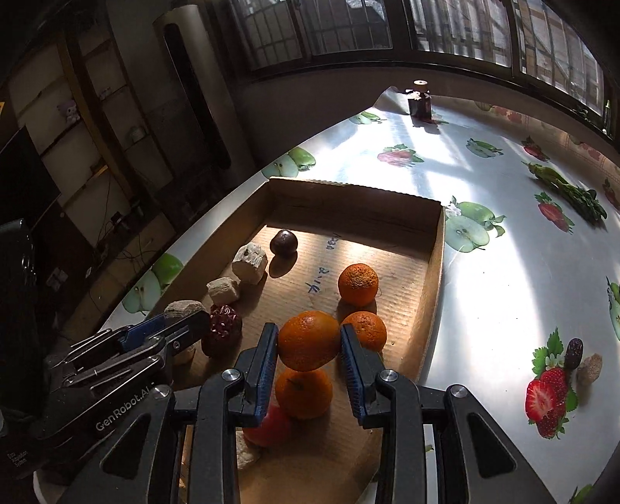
1. Nearer to camera: the shallow cardboard box near (436,271), or the dark jar near (419,102)?
A: the dark jar
B: the shallow cardboard box
B: the shallow cardboard box
2. Which one's nearer, pixel (500,220) or the dark red textured fruit near (224,329)?
A: the dark red textured fruit near (224,329)
B: pixel (500,220)
A: the dark red textured fruit near (224,329)
3. Depth ordering question: pixel (335,465) in front of pixel (303,305) relative to the camera?
A: Yes
B: No
A: Yes
4. Depth estimate for pixel (360,384), please.
A: 16.1 centimetres
B: 3.5 centimetres
C: 1.7 centimetres
D: 7.5 centimetres
D: 7.5 centimetres
5. Is pixel (442,217) in excess of 40 centimetres from the lens?
A: Yes
B: No
B: No
6. From where this photo was taken, how far away is pixel (233,282)?
A: 20.6 centimetres
B: 14.1 centimetres
C: 9.6 centimetres
A: 20.6 centimetres
7. please estimate depth for pixel (442,163)
A: 29.4 centimetres
B: 42.0 centimetres
A: 29.4 centimetres
8. How far from the shallow cardboard box near (436,271) is pixel (303,305)?
A: 21.0 centimetres
B: 5.5 centimetres
C: 10.7 centimetres
D: 41.2 centimetres
C: 10.7 centimetres
